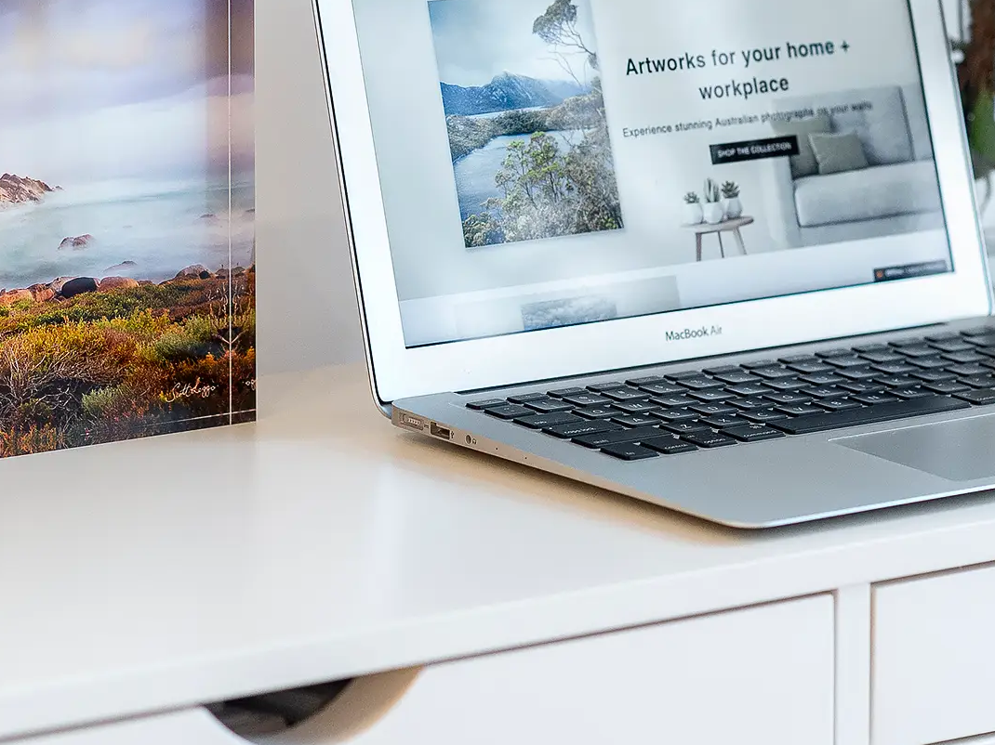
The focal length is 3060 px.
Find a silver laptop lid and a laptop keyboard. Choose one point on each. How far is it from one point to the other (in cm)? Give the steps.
Silver laptop lid: pixel (638, 104), depth ~ 125.9 cm
Laptop keyboard: pixel (809, 394), depth ~ 118.5 cm
Gap in the image plane ~ 12.7 cm
Depth gap = 125.9 - 118.5 = 7.4 cm
Straight-line distance = sqrt(gap in the image plane**2 + depth gap**2) = sqrt(12.7**2 + 7.4**2) = 14.7 cm
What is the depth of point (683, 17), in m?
1.272
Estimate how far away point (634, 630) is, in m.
1.030
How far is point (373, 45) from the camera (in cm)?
121.0
